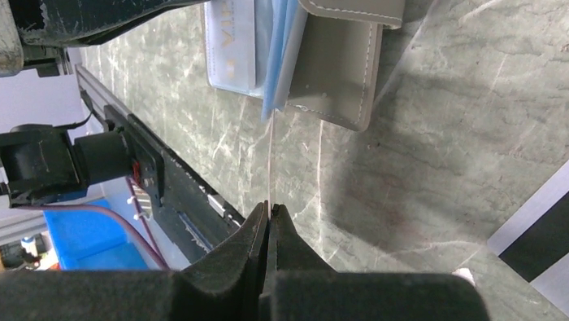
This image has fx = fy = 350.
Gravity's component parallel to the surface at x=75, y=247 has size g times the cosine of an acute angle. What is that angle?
1°
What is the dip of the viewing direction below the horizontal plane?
36°
